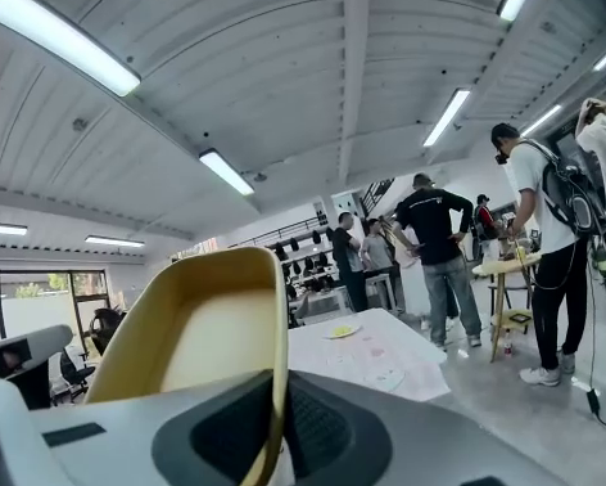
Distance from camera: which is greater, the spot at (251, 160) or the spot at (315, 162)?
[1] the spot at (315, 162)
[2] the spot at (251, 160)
[1]
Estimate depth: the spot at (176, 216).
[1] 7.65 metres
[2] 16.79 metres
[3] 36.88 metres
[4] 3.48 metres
[4]
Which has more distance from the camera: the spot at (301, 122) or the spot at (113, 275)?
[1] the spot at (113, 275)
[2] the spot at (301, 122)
[1]
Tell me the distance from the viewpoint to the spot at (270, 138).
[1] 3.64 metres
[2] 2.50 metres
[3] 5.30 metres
[2]
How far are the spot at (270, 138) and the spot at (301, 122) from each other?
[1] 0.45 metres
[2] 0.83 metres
[1]
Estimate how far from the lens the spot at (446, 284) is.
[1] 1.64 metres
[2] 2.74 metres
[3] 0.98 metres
[1]
